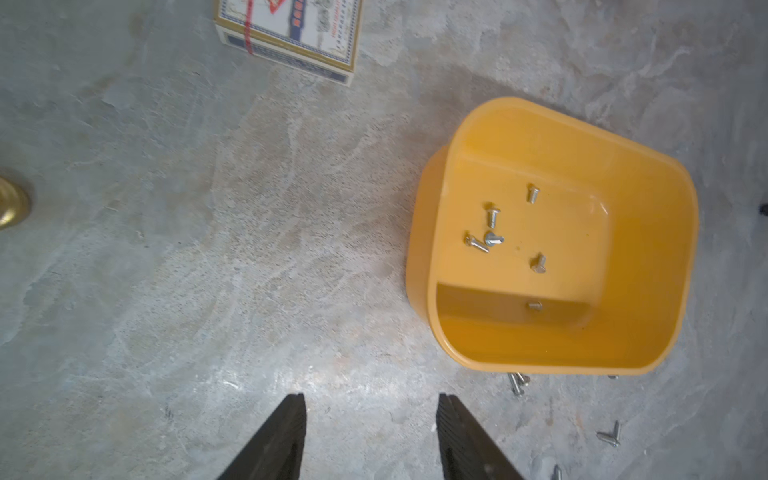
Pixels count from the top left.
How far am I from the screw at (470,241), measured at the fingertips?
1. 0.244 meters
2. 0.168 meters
2.
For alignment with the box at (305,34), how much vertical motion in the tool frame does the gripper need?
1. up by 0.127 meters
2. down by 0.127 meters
1.
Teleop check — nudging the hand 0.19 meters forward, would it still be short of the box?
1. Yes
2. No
2.
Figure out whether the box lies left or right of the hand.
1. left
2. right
1.
